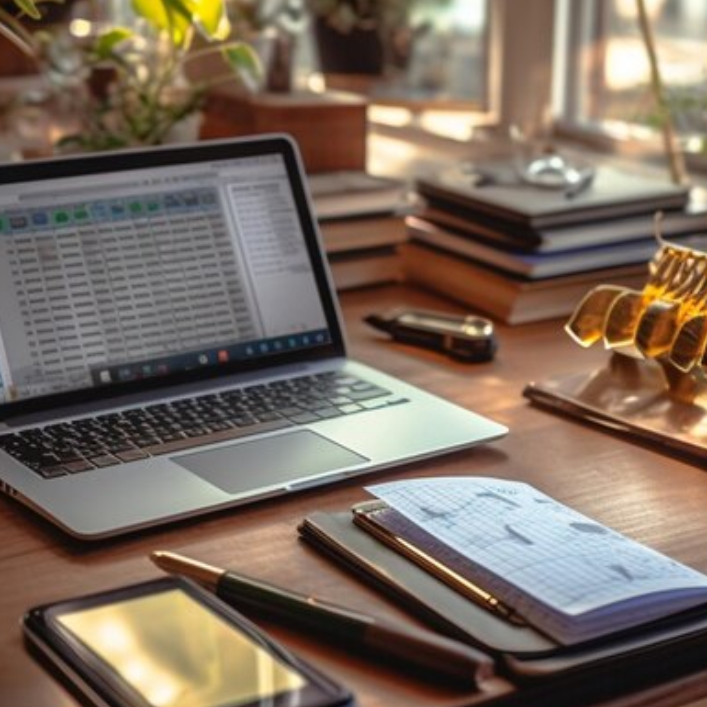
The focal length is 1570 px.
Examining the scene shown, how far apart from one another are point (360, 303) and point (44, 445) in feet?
1.78

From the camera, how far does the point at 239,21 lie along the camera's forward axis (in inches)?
81.5

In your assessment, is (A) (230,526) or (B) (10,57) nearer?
(A) (230,526)

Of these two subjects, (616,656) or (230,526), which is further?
(230,526)

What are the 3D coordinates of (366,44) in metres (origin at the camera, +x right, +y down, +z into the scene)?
(0.02, -0.47, 2.37)

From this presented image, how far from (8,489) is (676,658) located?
48 cm

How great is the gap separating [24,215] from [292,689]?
0.57m

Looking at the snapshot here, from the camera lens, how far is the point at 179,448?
1.19m

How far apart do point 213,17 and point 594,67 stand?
86cm

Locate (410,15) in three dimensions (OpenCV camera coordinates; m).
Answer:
(0.09, -0.53, 2.42)

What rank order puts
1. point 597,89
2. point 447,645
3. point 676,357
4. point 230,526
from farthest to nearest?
point 597,89, point 676,357, point 230,526, point 447,645

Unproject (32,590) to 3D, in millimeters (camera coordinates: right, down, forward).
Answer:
(-203, 149, 994)

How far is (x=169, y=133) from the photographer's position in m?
1.70

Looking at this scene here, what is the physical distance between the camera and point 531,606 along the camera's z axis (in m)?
0.94

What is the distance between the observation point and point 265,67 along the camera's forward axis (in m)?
1.83

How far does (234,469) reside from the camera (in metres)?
1.16

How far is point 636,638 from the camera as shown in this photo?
3.05ft

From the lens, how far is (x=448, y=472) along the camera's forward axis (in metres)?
1.19

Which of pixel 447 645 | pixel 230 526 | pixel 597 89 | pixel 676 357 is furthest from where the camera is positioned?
pixel 597 89

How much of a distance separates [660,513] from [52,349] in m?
0.49

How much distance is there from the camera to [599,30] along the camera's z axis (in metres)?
2.24

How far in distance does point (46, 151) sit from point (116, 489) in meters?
0.85

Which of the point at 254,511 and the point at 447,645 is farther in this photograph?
the point at 254,511
